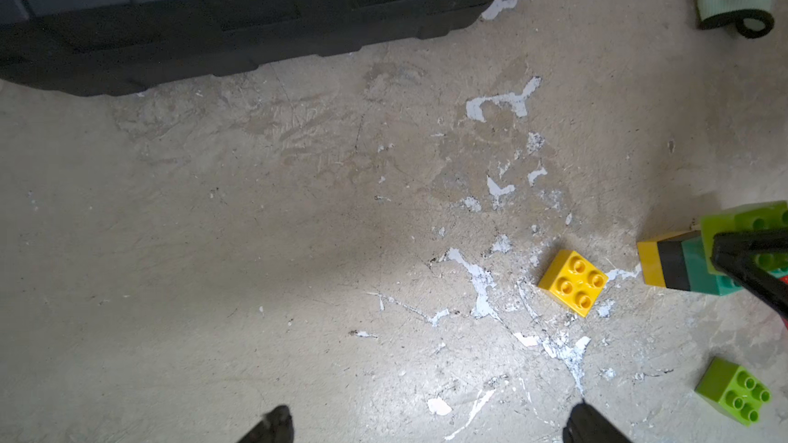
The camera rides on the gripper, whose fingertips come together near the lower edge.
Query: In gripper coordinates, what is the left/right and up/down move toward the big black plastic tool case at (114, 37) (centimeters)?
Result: Shift 15.0 centimeters to the left and 10.6 centimeters up.
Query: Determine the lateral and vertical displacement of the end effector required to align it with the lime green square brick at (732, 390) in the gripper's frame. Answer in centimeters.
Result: Aligning the claw with the lime green square brick at (732, 390) in the end effector's frame takes 21.8 centimeters to the right and 10.2 centimeters down.
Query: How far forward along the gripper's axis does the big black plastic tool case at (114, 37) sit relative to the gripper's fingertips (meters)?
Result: 0.108 meters from the fingertips.
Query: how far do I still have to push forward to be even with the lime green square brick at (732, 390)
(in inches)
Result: Around 3.8 inches forward.
